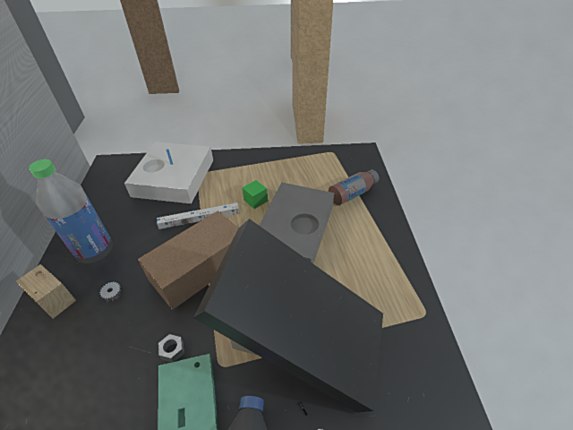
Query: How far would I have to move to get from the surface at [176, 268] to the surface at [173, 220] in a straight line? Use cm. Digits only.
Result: 16.4
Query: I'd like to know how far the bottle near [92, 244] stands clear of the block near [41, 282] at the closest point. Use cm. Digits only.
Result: 4.9
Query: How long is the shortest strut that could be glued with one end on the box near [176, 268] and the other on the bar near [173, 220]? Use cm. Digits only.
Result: 4.4
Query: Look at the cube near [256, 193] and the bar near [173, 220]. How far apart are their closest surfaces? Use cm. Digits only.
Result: 2.3
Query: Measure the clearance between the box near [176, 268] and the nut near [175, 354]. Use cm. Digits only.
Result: 5.1
